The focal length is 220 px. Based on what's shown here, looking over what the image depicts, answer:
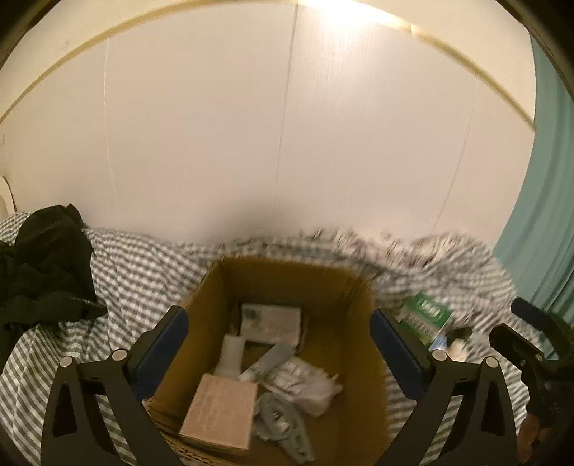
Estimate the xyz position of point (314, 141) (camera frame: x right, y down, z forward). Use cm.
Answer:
(6.4, -19.0, 37.4)

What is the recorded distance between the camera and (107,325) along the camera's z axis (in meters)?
0.305

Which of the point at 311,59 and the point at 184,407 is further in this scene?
the point at 311,59

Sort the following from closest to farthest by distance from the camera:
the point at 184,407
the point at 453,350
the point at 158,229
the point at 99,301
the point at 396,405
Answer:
the point at 184,407 → the point at 396,405 → the point at 453,350 → the point at 99,301 → the point at 158,229

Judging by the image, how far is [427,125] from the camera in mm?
327

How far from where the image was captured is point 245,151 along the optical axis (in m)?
0.391

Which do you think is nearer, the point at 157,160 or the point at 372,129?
the point at 372,129

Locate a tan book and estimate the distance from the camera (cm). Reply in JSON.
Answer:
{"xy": [219, 412], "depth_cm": 19.1}

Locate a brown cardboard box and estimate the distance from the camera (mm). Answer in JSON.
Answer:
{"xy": [362, 344], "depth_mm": 260}

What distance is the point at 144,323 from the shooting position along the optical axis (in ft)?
1.036

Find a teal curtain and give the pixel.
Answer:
(542,215)

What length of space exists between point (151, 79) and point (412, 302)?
0.686 meters

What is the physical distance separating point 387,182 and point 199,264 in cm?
42.3

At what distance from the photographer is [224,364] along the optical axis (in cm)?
28.7

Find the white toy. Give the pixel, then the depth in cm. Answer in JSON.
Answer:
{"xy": [316, 389], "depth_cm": 27.8}

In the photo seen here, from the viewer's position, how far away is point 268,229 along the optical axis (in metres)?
0.491

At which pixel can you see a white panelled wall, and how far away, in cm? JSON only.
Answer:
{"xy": [287, 125], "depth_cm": 36.1}

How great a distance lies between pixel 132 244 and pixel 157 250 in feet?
0.234

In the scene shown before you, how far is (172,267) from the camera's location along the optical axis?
40.4 cm

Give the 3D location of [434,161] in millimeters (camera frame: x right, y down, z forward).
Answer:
(336, -178, 370)

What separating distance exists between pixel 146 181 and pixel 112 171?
11.1cm

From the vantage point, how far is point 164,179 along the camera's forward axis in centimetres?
42.3

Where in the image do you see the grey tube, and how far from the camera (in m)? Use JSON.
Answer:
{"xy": [267, 360], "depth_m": 0.303}
